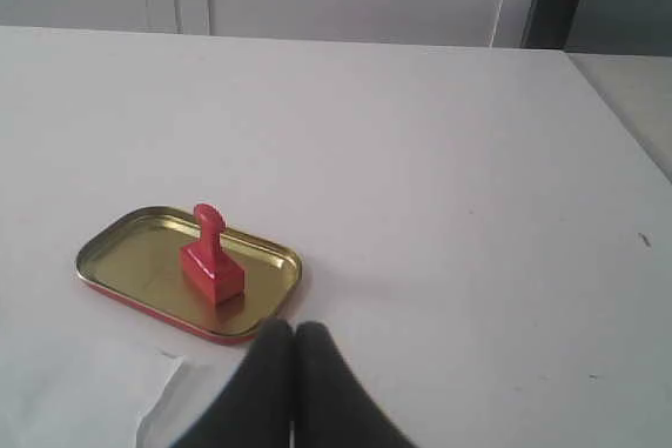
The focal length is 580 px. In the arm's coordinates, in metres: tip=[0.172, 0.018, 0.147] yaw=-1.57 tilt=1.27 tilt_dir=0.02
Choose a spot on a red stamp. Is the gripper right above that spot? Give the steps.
Red stamp: at (208, 261)
Spot straight below the gripper: below the image
Offset right in the image ≈ -0.054 m
Offset up in the image ≈ 0.174 m
Image right, in the arm's axes = (cos(yaw), sin(yaw)) = (cos(-1.57), sin(-1.57)) = (0.001, -1.000)
Image up, in the arm's axes = (-sin(yaw), cos(yaw)) = (1.000, 0.001)
Move = offset right · image right + offset up · image up = -0.054 · (0.001, -1.000) + 0.174 · (1.000, 0.001) = (0.174, 0.054) m
Goal = tip + move = (0.172, 0.018) + (0.174, 0.054) = (0.346, 0.072) m
Distance to move = √(0.174² + 0.054²) = 0.182 m
Lined up (within 0.02 m)? 0.182 ≥ 0.02, so no
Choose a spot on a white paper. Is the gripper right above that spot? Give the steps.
White paper: at (27, 409)
Spot straight below the gripper: below the image
Offset right in the image ≈ -0.135 m
Offset up in the image ≈ 0.091 m
Image right, in the arm's axes = (cos(yaw), sin(yaw)) = (cos(-1.57), sin(-1.57)) = (0.001, -1.000)
Image up, in the arm's axes = (-sin(yaw), cos(yaw)) = (1.000, 0.001)
Move = offset right · image right + offset up · image up = -0.135 · (0.001, -1.000) + 0.091 · (1.000, 0.001) = (0.091, 0.135) m
Goal = tip + move = (0.172, 0.018) + (0.091, 0.135) = (0.263, 0.153) m
Distance to move = √(0.091² + 0.135²) = 0.163 m
Lined up (within 0.02 m)? 0.163 ≥ 0.02, so no
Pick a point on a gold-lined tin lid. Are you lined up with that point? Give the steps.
Gold-lined tin lid: at (130, 259)
Spot straight below the gripper: below the image
Offset right in the image ≈ -0.108 m
Offset up in the image ≈ 0.199 m
Image right, in the arm's axes = (cos(yaw), sin(yaw)) = (cos(-1.57), sin(-1.57)) = (0.001, -1.000)
Image up, in the arm's axes = (-sin(yaw), cos(yaw)) = (1.000, 0.001)
Move = offset right · image right + offset up · image up = -0.108 · (0.001, -1.000) + 0.199 · (1.000, 0.001) = (0.199, 0.108) m
Goal = tip + move = (0.172, 0.018) + (0.199, 0.108) = (0.371, 0.126) m
Distance to move = √(0.199² + 0.108²) = 0.226 m
Lined up (within 0.02 m)? 0.226 ≥ 0.02, so no
